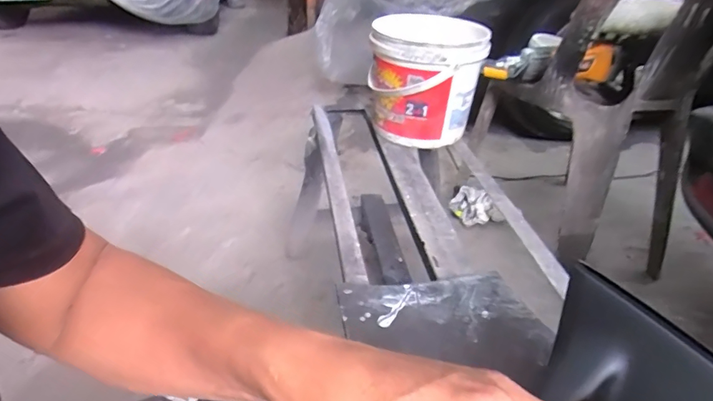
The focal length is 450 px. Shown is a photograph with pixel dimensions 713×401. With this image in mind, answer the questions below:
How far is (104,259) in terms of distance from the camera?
13.18 inches

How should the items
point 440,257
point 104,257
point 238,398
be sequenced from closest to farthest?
point 238,398, point 104,257, point 440,257

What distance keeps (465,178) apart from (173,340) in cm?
112.3

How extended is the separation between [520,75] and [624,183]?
68.4 centimetres

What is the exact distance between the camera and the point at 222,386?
0.257 m

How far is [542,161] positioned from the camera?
149.3cm

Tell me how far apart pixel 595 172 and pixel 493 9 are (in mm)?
760

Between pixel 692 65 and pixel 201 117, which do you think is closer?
pixel 692 65

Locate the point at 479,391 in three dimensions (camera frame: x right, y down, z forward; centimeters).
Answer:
(5.0, 7.7, 18.2)

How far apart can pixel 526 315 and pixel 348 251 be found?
0.701 ft

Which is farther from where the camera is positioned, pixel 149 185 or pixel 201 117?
pixel 201 117

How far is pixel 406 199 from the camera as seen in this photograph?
0.657m

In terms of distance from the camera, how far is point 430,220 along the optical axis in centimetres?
61.4

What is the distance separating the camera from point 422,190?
673 mm

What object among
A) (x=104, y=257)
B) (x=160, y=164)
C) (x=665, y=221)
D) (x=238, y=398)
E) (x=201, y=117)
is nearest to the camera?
(x=238, y=398)

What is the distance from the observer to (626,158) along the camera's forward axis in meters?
1.492

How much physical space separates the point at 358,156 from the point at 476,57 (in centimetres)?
86.7

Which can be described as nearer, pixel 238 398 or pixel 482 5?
pixel 238 398

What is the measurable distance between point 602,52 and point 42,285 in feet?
3.382

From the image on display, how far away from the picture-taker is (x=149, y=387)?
0.293 meters

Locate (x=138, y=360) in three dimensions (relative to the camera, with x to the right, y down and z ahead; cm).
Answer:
(-13.8, 10.1, 28.6)

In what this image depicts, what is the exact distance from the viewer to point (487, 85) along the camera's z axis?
41.71 inches

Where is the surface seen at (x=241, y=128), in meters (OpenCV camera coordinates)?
(-0.486, -0.308, 1.913)
